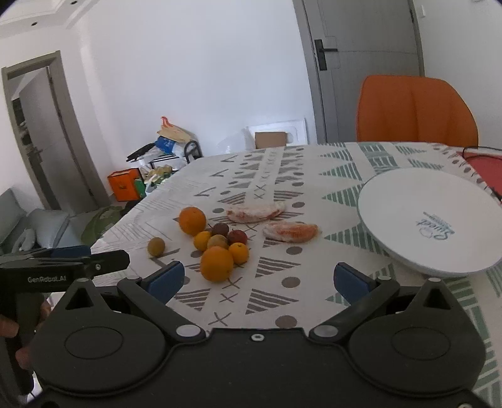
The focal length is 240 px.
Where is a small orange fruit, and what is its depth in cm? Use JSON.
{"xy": [192, 218], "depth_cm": 31.4}
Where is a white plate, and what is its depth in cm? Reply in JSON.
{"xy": [433, 220], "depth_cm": 23.7}
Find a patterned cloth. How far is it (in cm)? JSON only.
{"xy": [285, 287], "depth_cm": 22.2}
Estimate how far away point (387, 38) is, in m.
1.102
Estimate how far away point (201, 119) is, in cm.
181.5
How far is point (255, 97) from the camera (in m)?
1.615
